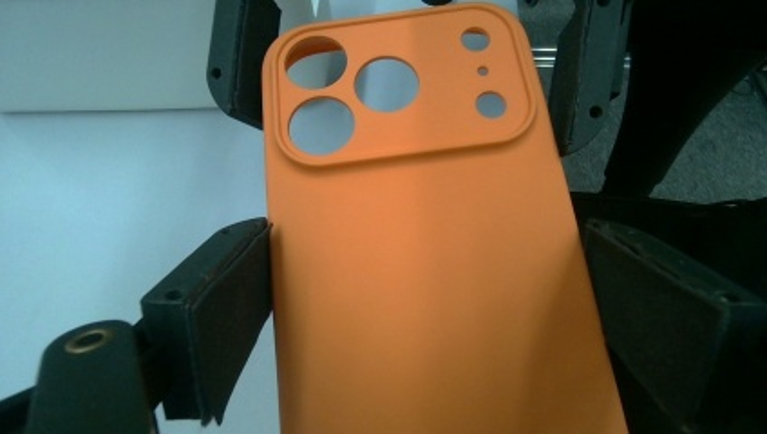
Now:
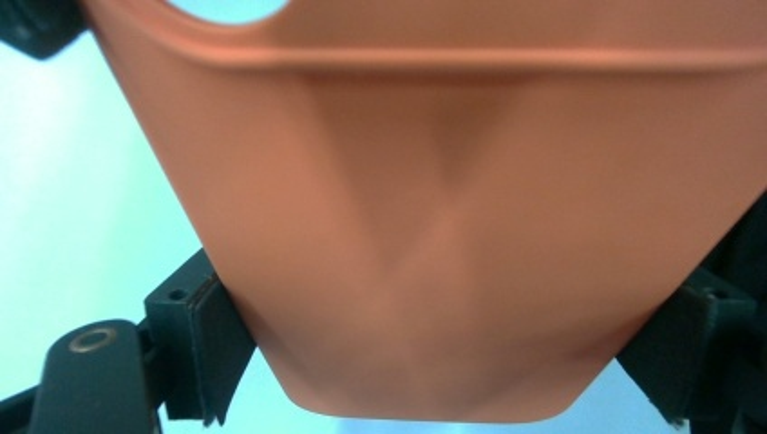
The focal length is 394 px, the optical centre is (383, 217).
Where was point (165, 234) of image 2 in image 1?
hidden
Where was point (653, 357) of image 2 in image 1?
on the gripper
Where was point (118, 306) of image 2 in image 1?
hidden
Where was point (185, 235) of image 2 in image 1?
hidden
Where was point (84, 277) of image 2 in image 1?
hidden
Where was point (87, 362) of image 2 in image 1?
on the gripper
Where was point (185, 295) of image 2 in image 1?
on the gripper
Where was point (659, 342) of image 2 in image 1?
on the gripper
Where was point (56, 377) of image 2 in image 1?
on the gripper
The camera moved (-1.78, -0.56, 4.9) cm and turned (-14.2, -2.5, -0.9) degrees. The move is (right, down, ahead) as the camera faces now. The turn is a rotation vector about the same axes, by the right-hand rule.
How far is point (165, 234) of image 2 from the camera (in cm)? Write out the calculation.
In image 1: hidden, so can't triangulate
Depth: about 17.6 cm
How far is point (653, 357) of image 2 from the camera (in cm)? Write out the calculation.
In image 1: it moves with the camera, so can't triangulate
Depth: about 7.1 cm
